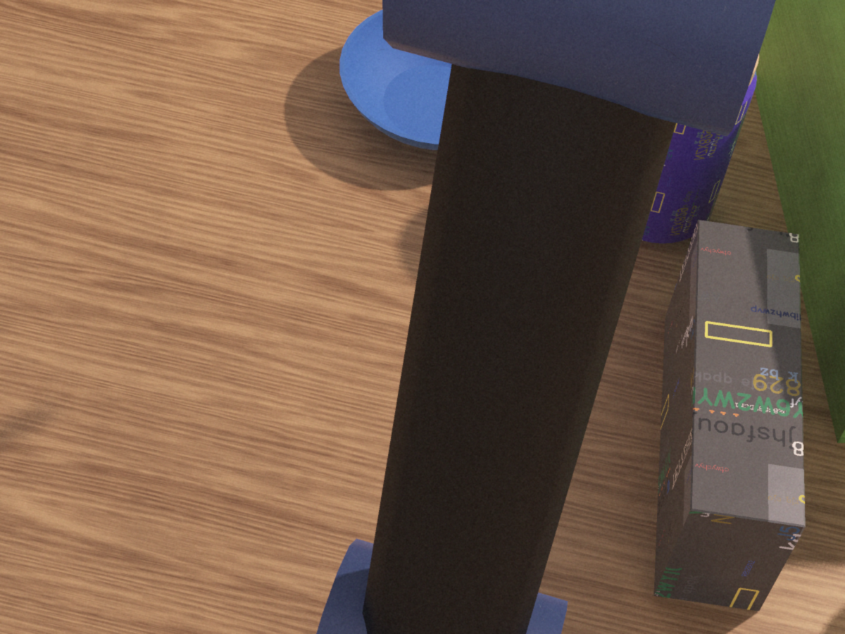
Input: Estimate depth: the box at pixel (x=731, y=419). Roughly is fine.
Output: Maybe 85 centimeters.
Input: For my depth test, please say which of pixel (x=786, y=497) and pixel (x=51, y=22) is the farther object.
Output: I think pixel (x=51, y=22).
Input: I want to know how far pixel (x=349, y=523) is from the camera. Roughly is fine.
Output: It's roughly 90 centimeters from the lens.
